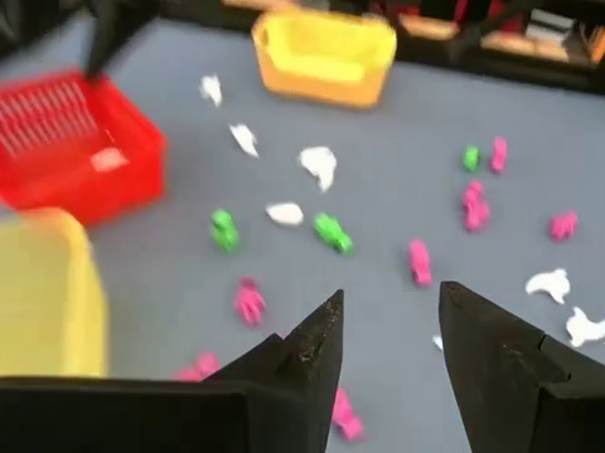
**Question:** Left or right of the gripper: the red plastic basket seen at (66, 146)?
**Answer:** left

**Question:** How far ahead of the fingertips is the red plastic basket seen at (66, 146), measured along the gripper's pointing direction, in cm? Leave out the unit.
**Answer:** 27.9

